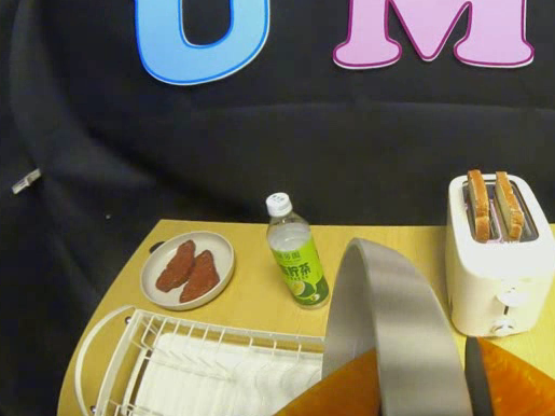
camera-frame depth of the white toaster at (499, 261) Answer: 302mm
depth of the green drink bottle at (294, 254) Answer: 431mm
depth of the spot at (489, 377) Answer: 88mm
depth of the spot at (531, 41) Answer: 411mm
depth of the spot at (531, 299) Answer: 299mm
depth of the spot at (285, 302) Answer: 528mm
